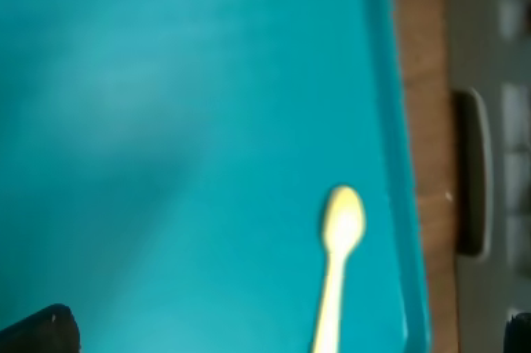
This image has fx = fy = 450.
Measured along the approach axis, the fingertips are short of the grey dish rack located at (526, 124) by 26 centimeters.
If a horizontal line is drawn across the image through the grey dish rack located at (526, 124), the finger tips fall below it.
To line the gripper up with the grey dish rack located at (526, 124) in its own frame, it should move 18 centimeters right and 5 centimeters down.
